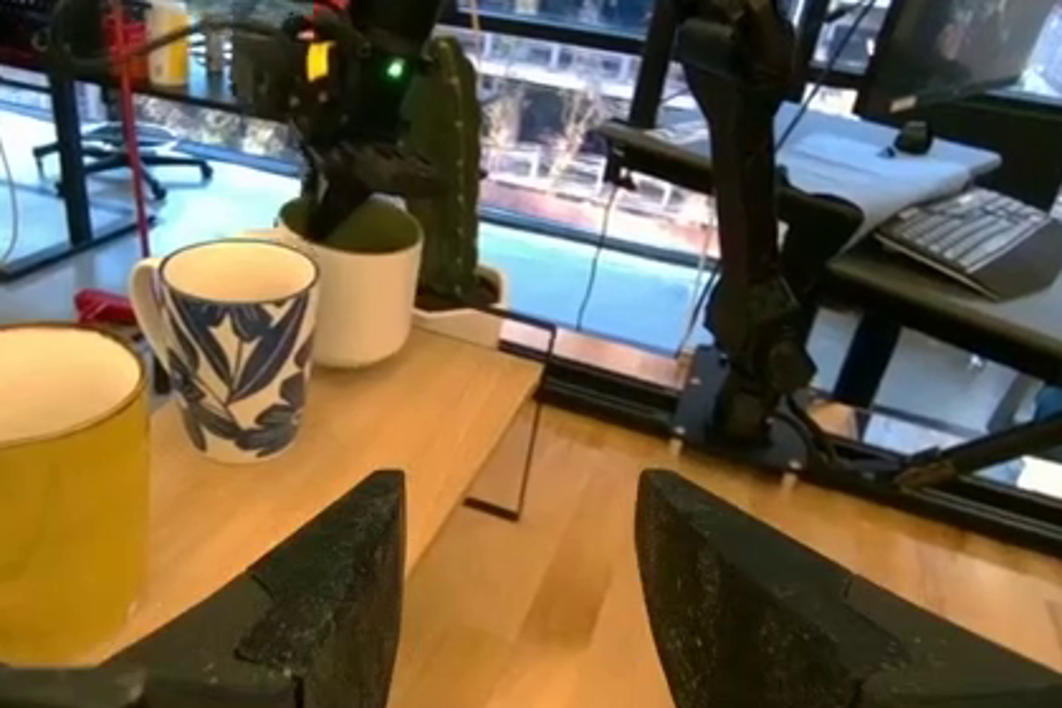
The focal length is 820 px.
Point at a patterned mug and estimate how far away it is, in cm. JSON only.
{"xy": [223, 297], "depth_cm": 46.3}
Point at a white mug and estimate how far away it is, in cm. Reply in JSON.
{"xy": [370, 269], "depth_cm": 53.7}
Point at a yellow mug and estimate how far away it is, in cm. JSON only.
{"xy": [11, 408], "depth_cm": 31.5}
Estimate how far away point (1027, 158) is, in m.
2.89
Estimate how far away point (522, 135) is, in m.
3.57
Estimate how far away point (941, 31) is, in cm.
102.6
